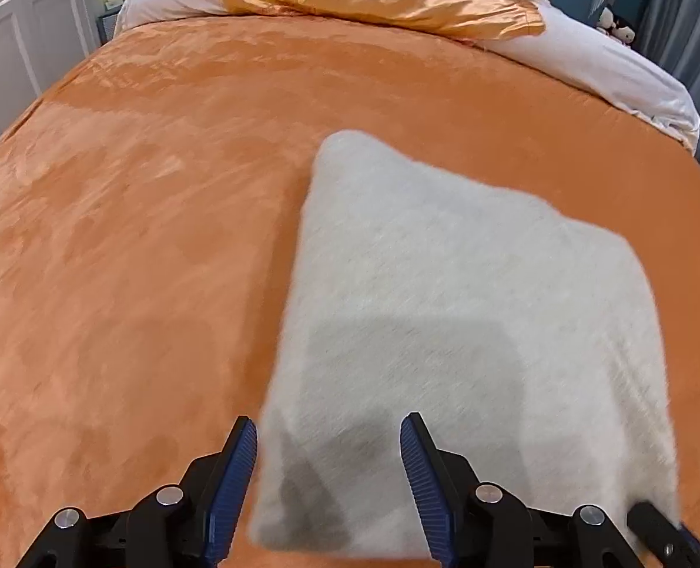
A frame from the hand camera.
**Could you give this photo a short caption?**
Robot gripper over folded fabric on a bed

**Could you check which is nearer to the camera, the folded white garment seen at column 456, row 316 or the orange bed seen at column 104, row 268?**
The folded white garment

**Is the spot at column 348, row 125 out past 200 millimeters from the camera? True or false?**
True

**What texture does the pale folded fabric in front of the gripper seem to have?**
Soft and fuzzy

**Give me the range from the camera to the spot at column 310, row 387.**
143 millimeters

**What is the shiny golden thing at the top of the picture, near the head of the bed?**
It looks like a satiny gold pillow.

